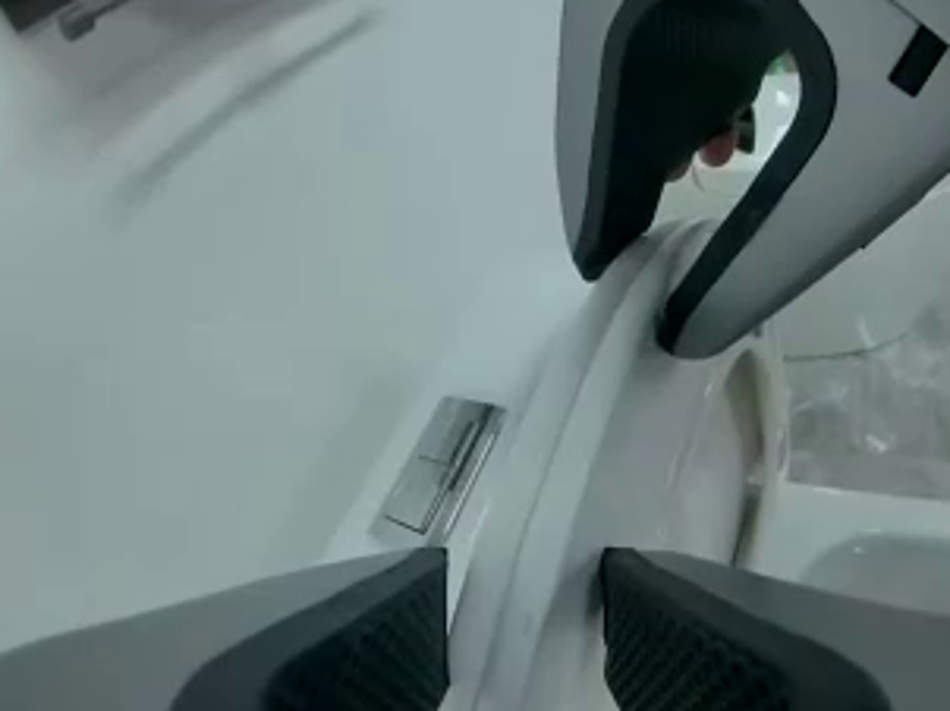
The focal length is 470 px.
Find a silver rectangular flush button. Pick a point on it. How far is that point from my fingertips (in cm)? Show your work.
Where the fingertips would meet: pixel (570, 531), depth ~ 11.0 cm
Silver rectangular flush button: pixel (445, 467), depth ~ 23.4 cm
Forward = object depth - fingertip depth = 23.4 - 11.0 = 12.4 cm
Right of the fingertips ~ -5.5 cm
Down from the fingertips ~ 2.6 cm
Total distance = sqrt(forward**2 + right**2 + down**2) = sqrt(12.4**2 + (-5.5)**2 + 2.6**2) = 13.8 cm
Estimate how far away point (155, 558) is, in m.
0.26
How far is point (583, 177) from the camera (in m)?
0.14
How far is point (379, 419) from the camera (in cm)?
42.7
